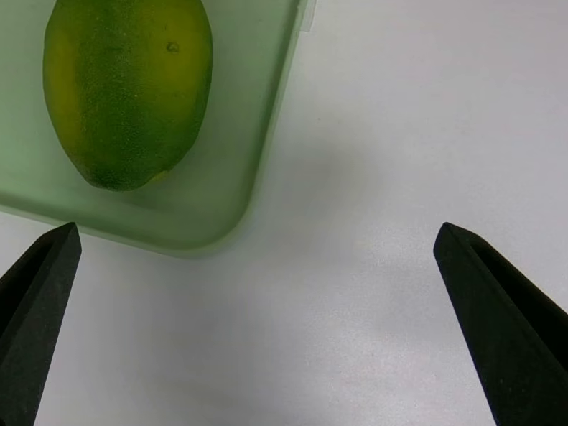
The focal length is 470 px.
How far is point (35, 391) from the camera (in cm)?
9.1
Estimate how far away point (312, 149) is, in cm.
20.9
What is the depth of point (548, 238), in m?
0.20
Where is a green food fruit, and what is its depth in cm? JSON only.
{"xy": [127, 55], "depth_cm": 15.0}
